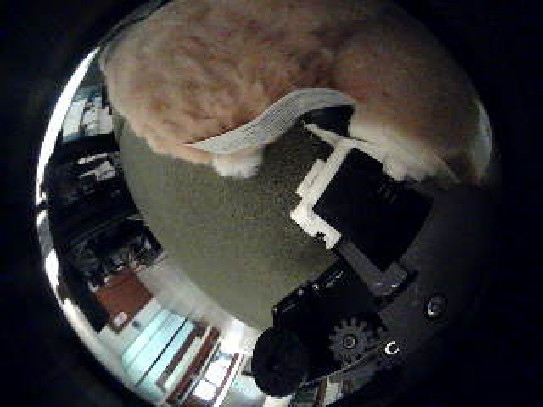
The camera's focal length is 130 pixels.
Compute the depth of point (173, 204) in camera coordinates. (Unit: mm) About 122 millimeters.
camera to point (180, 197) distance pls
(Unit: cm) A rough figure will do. Roughly 12 centimeters from the viewpoint.
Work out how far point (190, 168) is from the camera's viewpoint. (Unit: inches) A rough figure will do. Approximately 4 inches.
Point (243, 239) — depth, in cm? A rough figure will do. Point (243, 239) sits about 11 centimeters away.
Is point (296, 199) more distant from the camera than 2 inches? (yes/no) yes
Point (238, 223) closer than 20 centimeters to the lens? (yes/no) yes
